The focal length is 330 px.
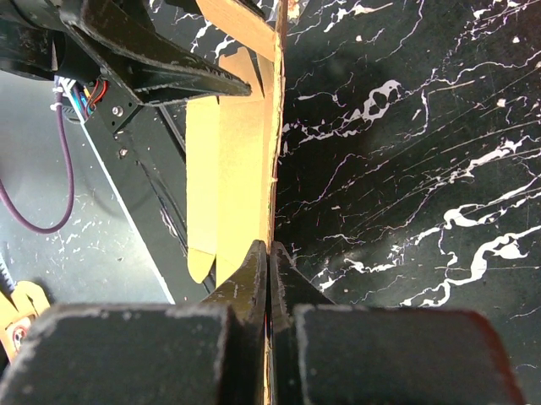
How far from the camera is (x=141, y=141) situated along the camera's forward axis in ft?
1.431

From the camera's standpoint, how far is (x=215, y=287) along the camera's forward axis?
1.337 ft

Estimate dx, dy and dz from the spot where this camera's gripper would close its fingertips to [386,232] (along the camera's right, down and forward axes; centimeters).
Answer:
(11.1, 0.6, 16.9)

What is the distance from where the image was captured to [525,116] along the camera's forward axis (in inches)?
10.38

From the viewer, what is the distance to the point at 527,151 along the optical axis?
26.5 cm

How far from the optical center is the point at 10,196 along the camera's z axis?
581 mm

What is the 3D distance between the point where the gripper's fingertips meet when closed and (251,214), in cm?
19.6

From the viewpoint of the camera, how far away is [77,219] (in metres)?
0.508

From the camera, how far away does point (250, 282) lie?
3.70 inches

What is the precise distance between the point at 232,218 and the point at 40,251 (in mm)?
407

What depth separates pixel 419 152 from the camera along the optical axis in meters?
0.299

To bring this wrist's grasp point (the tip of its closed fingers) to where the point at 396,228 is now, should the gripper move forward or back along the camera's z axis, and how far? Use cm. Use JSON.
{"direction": "forward", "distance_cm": 16.5}

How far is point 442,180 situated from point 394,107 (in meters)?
0.079

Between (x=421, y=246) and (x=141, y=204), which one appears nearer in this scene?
(x=421, y=246)

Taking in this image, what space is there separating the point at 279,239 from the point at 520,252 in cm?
22.1

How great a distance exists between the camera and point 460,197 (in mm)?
289

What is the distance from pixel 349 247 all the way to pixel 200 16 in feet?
1.023

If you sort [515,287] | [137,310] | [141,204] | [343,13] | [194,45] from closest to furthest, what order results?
[137,310] < [515,287] < [343,13] < [194,45] < [141,204]

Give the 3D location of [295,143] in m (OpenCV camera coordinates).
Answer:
(0.023, -0.066, 0.349)

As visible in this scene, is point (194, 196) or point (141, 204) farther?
point (141, 204)

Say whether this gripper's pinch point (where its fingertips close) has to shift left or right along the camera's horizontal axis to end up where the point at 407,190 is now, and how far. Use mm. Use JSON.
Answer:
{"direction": "right", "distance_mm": 126}

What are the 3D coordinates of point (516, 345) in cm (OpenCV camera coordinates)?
(20.9, 12.1, 28.2)

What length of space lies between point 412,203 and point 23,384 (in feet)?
1.036

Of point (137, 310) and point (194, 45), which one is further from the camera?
point (194, 45)

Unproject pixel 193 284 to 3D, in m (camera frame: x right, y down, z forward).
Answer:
(-0.102, 0.100, 0.421)

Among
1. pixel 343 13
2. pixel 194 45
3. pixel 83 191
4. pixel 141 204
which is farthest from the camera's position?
pixel 83 191
